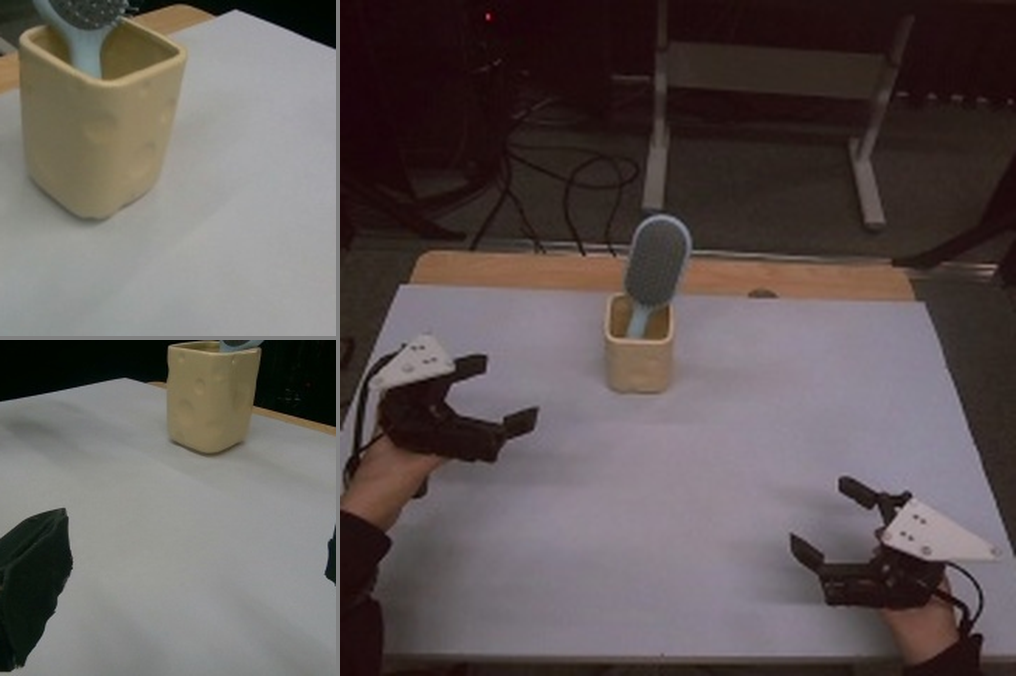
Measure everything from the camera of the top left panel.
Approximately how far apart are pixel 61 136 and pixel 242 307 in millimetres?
154

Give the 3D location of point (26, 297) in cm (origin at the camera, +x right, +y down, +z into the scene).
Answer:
(-8.3, 7.6, 23.7)

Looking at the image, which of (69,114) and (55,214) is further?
(55,214)

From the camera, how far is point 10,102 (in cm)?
38.3

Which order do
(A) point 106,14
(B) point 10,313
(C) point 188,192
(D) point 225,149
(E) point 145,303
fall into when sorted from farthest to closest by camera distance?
(D) point 225,149 > (C) point 188,192 > (A) point 106,14 > (E) point 145,303 > (B) point 10,313

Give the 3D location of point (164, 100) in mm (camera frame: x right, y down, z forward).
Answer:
(-3, -41, 264)

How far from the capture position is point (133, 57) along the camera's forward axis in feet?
0.973

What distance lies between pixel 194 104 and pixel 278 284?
21.3 cm

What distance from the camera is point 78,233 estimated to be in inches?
11.08

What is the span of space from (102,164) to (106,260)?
0.064m

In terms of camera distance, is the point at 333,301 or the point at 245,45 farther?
the point at 245,45

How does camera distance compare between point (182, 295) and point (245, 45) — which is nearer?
point (182, 295)

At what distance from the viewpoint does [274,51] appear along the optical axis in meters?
0.570

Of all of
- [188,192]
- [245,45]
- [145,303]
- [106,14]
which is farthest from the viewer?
[245,45]

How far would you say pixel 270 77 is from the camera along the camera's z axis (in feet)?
1.682

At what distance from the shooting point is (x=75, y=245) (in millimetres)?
274

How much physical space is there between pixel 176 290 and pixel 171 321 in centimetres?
2.2

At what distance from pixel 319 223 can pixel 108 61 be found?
20.0cm

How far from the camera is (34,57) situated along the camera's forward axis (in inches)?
9.33

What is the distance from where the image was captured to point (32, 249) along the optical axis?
0.264 m

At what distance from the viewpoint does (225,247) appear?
29.9 centimetres

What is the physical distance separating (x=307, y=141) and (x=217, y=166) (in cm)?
10.9

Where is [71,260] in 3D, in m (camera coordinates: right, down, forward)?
(-0.062, 0.059, 0.264)
